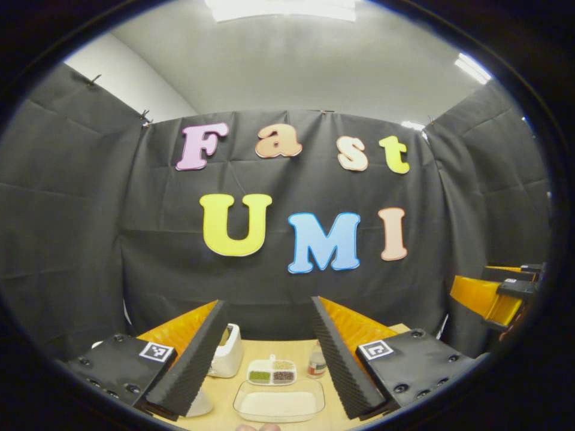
Query: In this photo, does the white holder at (x=230, y=353) lie less than 0.7 m from the point the shot was taken from?
Result: yes
Query: Give the 3D distance separating the white holder at (x=230, y=353) and the point at (x=130, y=130).
Result: 1.485 m
Query: I'd like to know the distance between the point at (x=125, y=106) and the point at (x=192, y=126).
Result: 0.560 m
Query: between the point at (x=309, y=93) and the point at (x=130, y=130) which is further from camera
Result: the point at (x=309, y=93)
